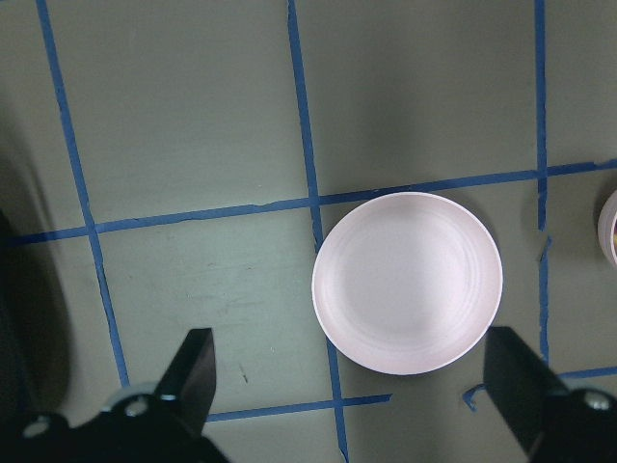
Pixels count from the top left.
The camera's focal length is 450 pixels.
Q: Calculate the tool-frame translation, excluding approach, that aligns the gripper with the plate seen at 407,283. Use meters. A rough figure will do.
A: Right 0.08 meters, down 0.09 meters.
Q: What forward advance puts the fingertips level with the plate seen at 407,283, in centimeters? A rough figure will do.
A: About 32 centimeters.
